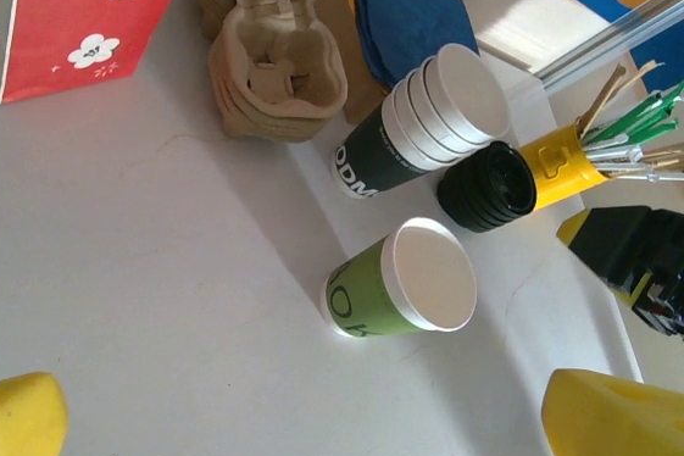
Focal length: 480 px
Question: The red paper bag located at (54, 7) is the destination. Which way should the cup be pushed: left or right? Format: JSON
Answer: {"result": "left"}

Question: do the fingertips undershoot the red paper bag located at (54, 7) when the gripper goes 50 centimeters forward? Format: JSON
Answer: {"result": false}

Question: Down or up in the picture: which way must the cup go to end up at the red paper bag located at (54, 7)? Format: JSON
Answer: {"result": "up"}

